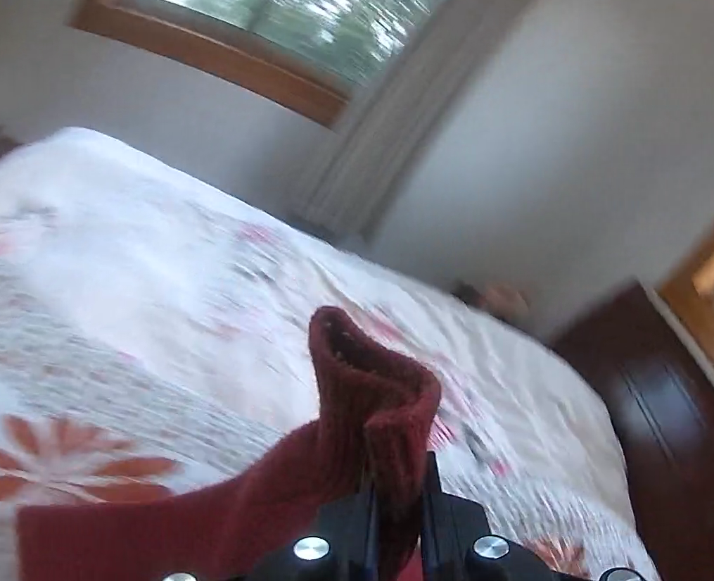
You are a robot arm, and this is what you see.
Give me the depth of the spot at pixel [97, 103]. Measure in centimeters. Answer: Roughly 156.0 centimeters.
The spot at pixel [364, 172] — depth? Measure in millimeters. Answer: Approximately 1788 millimeters.
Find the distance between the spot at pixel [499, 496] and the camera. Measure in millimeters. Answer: I'd say 552 millimeters.
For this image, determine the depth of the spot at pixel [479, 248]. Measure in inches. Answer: The camera is 79.5 inches from the spot at pixel [479, 248].
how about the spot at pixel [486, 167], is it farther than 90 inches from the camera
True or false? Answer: false
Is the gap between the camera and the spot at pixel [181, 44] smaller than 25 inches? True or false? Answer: false
